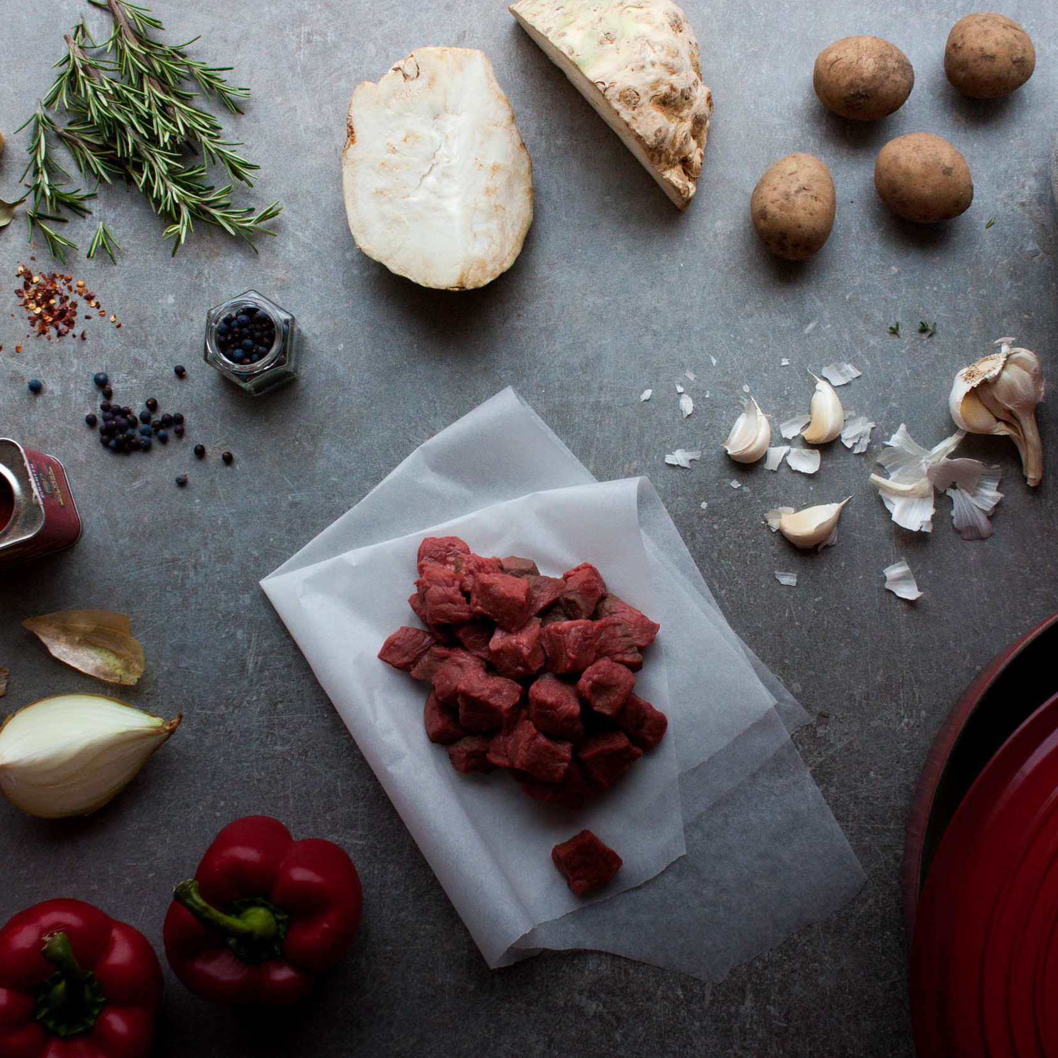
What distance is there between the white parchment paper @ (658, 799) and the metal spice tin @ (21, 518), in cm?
Around 30.8 centimetres, point to point.
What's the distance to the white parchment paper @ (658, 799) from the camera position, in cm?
Around 47.6 centimetres.
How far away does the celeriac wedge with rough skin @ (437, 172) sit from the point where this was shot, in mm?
Roughly 483 millimetres.
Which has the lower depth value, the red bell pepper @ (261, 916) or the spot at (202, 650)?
Closer: the red bell pepper @ (261, 916)
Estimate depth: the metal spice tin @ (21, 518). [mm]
It's 447 millimetres away.
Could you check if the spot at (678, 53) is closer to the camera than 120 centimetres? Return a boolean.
True
